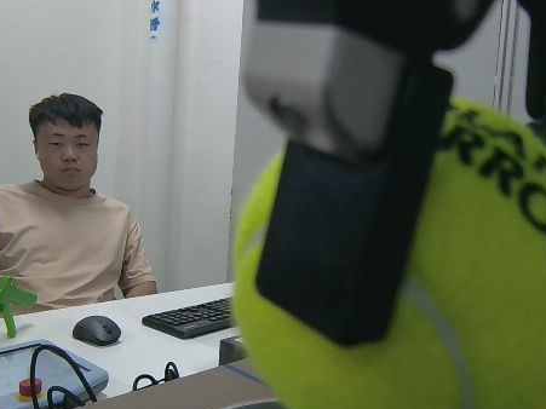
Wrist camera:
[request] Report the point-to-point distance between the ball at [482, 322] and pixel [206, 153]. Measure in inches. Round it. Say it as you would aloud.
[reply] ninety-five inches
[request] Check whether the distance from the camera to pixel [159, 145] exceeds 70 inches.
[reply] yes
[request] Pixel [350, 246] and pixel [206, 153]: how much farther off is the second one (inches)? Round it. Say it as you would aloud.
[reply] ninety-four inches
[request] Check whether the distance from the camera to pixel [74, 295] is below 50 inches.
[reply] no
[request] Which has the larger distance to the camera, the ball at [482, 322] or pixel [26, 399]?
[reply] pixel [26, 399]
[request] Give the depth of pixel [115, 305] relative to the camera. Measure in inches. Round it. Say it as you would aloud.
[reply] fifty-three inches
